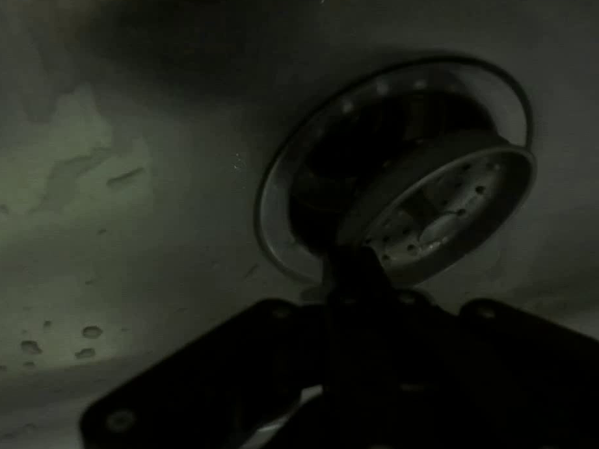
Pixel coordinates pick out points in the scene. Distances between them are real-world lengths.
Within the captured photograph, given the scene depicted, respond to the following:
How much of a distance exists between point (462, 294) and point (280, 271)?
4.36 inches

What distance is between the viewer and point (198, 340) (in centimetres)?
10.7

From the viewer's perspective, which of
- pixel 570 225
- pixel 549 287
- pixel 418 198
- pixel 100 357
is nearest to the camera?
pixel 418 198

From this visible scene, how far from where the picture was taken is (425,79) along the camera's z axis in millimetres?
167

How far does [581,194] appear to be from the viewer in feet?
0.767

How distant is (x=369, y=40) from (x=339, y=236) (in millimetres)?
65

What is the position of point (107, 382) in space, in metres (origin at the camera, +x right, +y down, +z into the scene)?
(-0.095, 0.078, 0.228)

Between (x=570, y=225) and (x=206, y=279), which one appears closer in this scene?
(x=206, y=279)

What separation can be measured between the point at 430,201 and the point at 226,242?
0.081m

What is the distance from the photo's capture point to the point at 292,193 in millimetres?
189

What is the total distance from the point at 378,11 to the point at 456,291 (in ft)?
0.548

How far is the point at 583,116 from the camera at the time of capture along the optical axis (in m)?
0.199

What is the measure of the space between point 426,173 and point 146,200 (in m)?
0.095

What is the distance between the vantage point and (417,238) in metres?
0.201

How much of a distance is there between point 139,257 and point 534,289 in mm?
220

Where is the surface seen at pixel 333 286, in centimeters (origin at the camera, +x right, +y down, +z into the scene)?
(1.0, 1.9, 14.3)

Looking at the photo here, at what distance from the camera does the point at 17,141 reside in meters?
0.131

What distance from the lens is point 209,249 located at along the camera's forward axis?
0.625 feet

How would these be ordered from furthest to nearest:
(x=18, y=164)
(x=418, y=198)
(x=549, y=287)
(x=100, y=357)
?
1. (x=549, y=287)
2. (x=100, y=357)
3. (x=418, y=198)
4. (x=18, y=164)

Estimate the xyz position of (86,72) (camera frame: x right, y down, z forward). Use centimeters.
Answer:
(-5.8, -4.1, 12.6)

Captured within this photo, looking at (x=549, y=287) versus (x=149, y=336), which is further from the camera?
(x=549, y=287)

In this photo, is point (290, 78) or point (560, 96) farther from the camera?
point (560, 96)

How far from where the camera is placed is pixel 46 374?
0.683 feet
